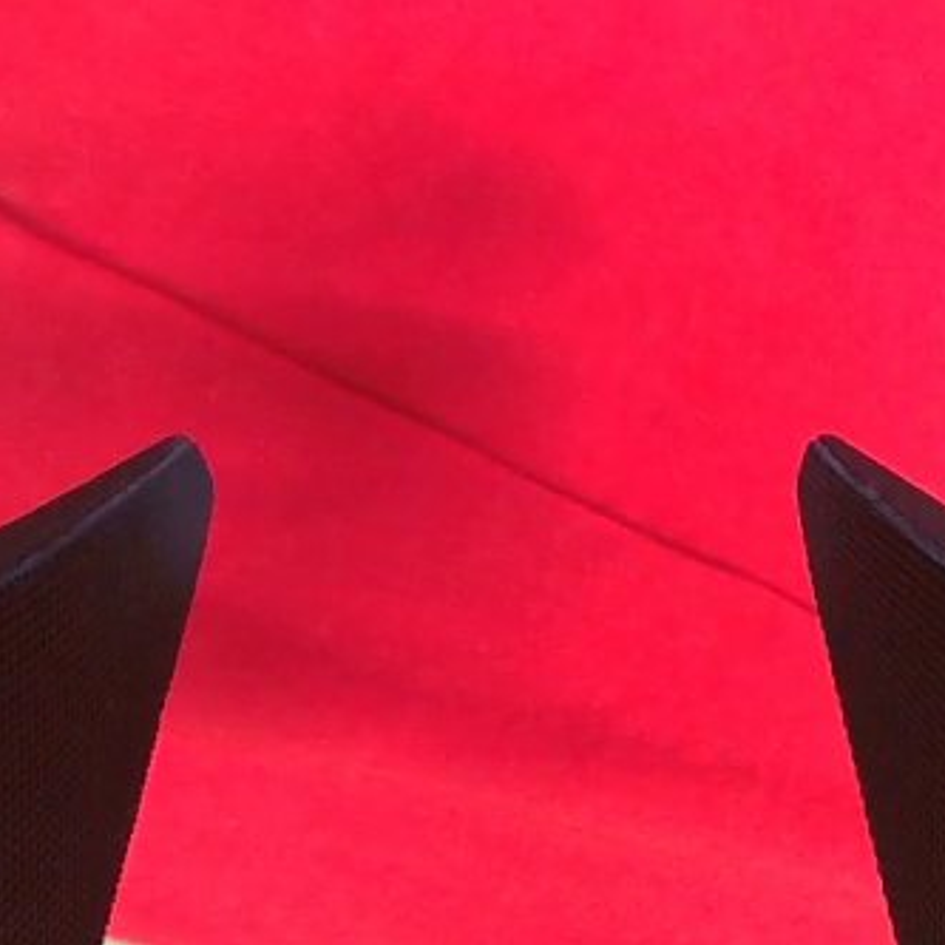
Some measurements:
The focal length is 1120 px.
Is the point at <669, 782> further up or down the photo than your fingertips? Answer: The point at <669, 782> is further down in the photo.
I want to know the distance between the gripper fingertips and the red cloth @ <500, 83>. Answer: Around 7.5 centimetres to the red cloth @ <500, 83>.
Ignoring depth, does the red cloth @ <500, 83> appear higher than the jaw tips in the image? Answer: Yes.
